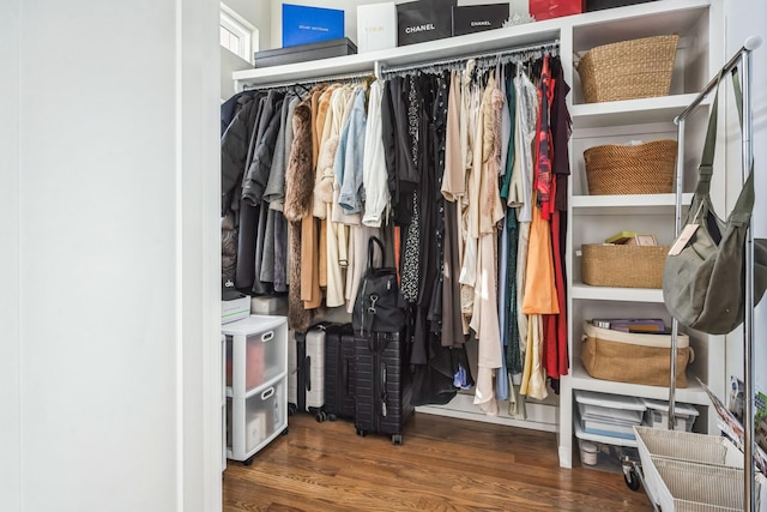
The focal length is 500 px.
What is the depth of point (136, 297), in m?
0.919
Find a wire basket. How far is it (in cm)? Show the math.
Position in the image: (681, 452)
Edges: (639, 456), (740, 451)
Apparent size = sqrt((740 - 639)**2 + (456 - 451)**2) = 101 px
Real size ~ 32.2 cm
Depth = focal length * real size / apparent size = 500 * 32.2 / 101 = 159.4 cm
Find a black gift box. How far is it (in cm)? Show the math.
Position in the image: (305, 53)
Edges: (254, 60), (355, 46)
Apparent size = sqrt((355 - 254)**2 + (60 - 46)**2) = 102 px
Real size ~ 49.6 cm
Depth = focal length * real size / apparent size = 500 * 49.6 / 102 = 243.1 cm
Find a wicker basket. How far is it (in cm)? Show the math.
Position in the image: (634, 356)
Edges: (580, 350), (692, 361)
Apparent size = sqrt((692 - 580)**2 + (361 - 350)**2) = 113 px
Real size ~ 42.2 cm
Depth = focal length * real size / apparent size = 500 * 42.2 / 113 = 186.7 cm
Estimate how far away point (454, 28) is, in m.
2.165
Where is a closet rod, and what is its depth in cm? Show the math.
Position in the image: (473, 56)
Edges: (380, 71), (557, 42)
Apparent size = sqrt((557 - 380)**2 + (71 - 42)**2) = 179 px
Real size ~ 73.5 cm
Depth = focal length * real size / apparent size = 500 * 73.5 / 179 = 205.3 cm
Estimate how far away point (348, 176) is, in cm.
207.6
